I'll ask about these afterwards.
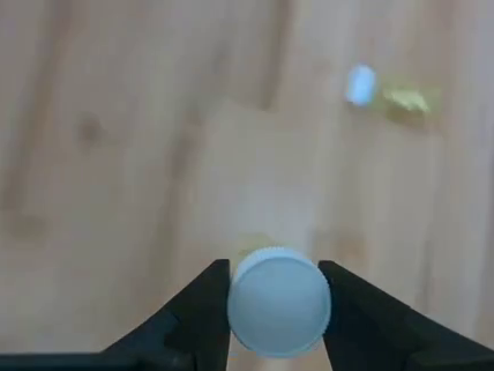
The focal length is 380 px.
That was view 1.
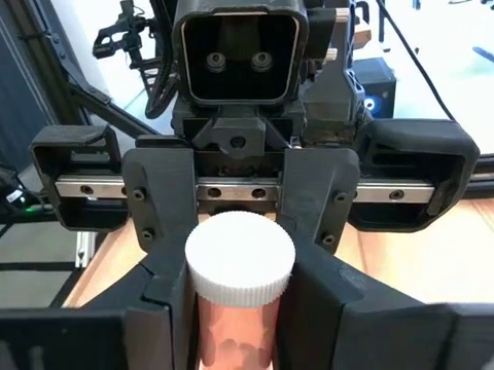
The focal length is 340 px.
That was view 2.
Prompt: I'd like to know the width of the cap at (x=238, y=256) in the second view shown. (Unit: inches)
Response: Looks like 1.0 inches.

